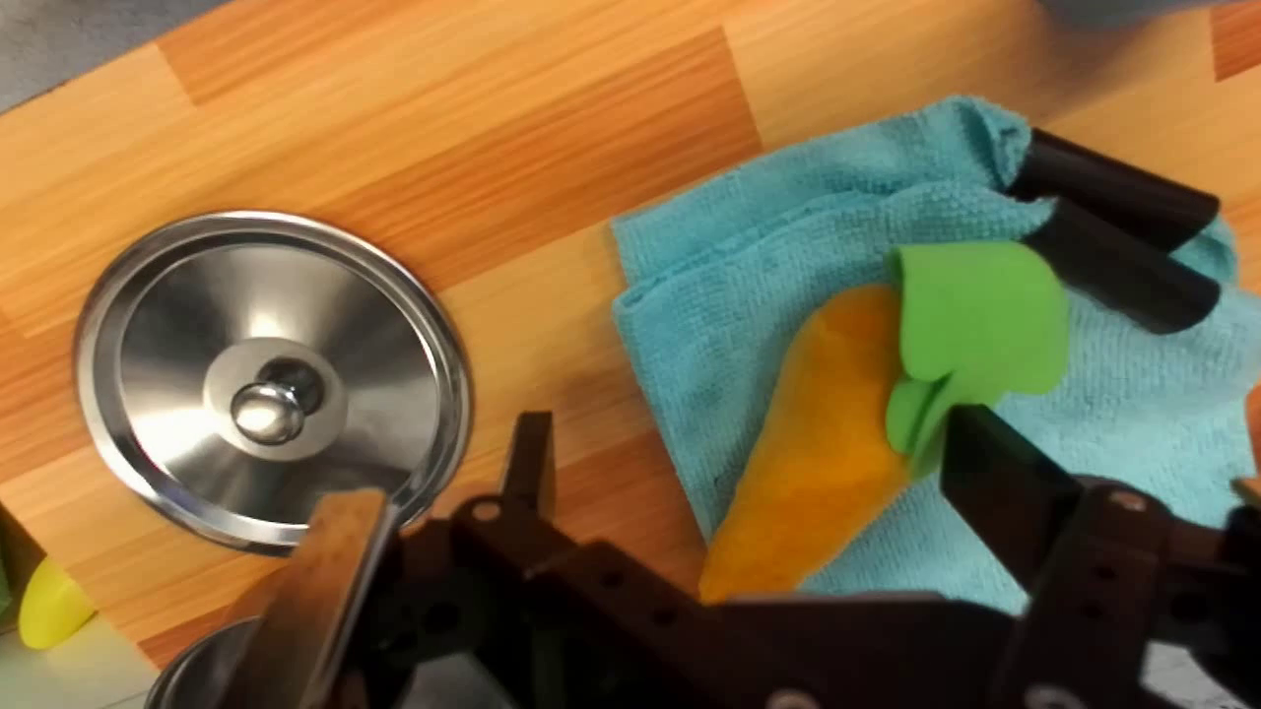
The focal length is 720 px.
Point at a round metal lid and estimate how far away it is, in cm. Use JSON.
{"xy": [269, 360], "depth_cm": 18.6}
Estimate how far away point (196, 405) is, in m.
0.190
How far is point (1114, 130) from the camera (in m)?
0.180
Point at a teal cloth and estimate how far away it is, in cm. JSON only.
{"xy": [776, 237], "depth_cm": 17.0}
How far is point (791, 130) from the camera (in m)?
0.174
